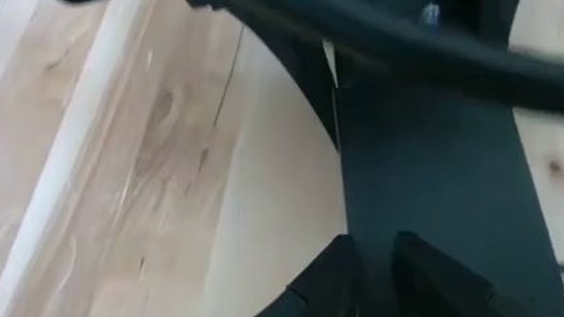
[request] What depth would a depth sensor at the camera report for the spot at pixel (236, 233) in millimetres?
[reply] Close to 173 mm.
[request] Ranking the spot at pixel (263, 90) and the spot at pixel (387, 310) by distance from the camera, which comes out farther?
[reply] The spot at pixel (263, 90) is the more distant one.
[request] Please tell me the depth of the spot at pixel (510, 206) as seen from the camera. Measure in millimetres.
[reply] About 116 mm.
[request] What's the distance to the spot at pixel (544, 156) from the camera position in millimetres?
[reply] About 154 mm.
[request] If I'm looking through this camera, how far away is the spot at pixel (266, 152) in millimetres?
[reply] 184 mm, roughly.
[request] Could you estimate how far the spot at pixel (68, 35) is from the camera in millimetres?
[reply] Estimated at 242 mm.
[request] Using depth, how far is the spot at pixel (544, 156) from the spot at pixel (68, 35) in millimetres?
[reply] Around 234 mm.
